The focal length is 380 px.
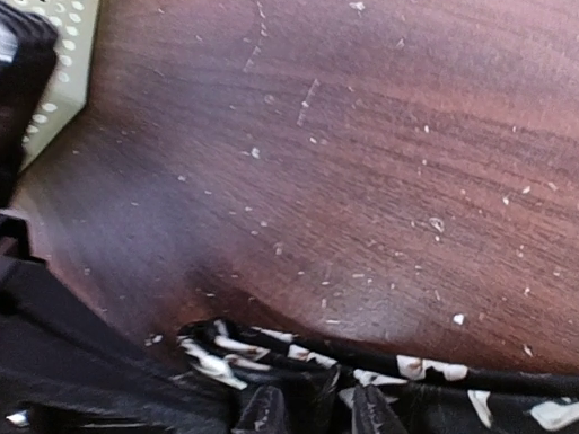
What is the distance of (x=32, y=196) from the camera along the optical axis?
0.255 metres

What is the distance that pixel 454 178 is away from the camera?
0.342 ft

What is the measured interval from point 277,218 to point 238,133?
0.132ft

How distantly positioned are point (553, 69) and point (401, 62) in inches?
2.01

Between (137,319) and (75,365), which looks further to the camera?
(137,319)

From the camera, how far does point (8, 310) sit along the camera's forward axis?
89 mm

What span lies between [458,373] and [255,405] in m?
0.055

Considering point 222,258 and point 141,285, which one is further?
point 141,285

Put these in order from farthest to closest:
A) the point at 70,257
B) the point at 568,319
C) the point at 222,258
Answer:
the point at 70,257 > the point at 222,258 > the point at 568,319

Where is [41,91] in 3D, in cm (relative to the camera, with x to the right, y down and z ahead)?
(-5.8, -2.8, 7.3)

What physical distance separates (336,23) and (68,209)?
19.2 cm

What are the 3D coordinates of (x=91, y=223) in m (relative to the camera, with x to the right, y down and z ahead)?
(-0.112, 0.005, 0.197)

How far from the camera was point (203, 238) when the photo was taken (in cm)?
15.0

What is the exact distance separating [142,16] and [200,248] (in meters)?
0.166

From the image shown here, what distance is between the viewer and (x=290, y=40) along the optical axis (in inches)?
5.67

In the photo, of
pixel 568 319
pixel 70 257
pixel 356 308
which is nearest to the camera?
pixel 568 319

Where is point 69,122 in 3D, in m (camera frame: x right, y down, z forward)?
(-0.158, -0.065, 0.238)

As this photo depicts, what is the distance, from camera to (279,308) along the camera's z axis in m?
0.128

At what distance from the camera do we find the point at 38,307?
94 millimetres

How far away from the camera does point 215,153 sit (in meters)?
0.154

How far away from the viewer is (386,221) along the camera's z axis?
0.371ft
